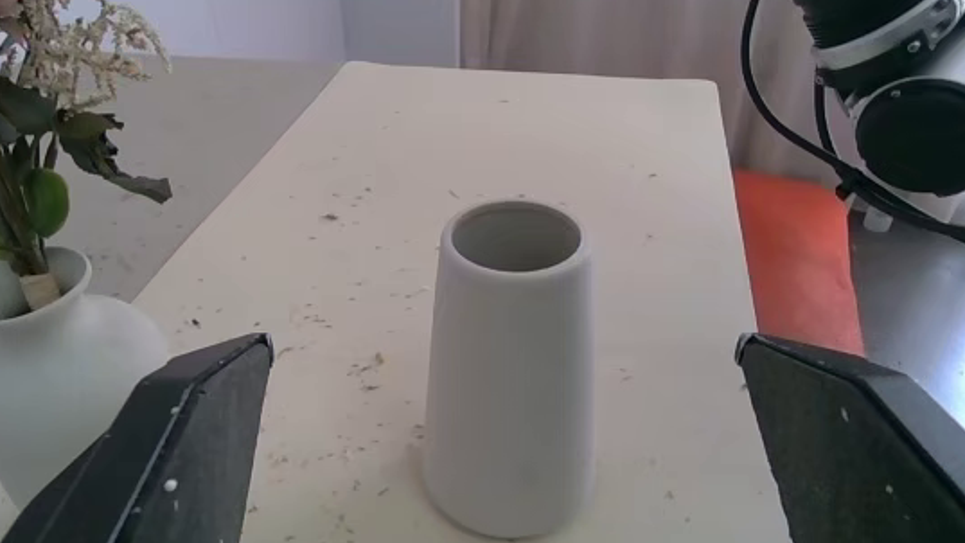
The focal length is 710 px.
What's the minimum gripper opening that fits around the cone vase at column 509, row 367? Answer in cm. 6
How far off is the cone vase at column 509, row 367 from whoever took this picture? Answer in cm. 26
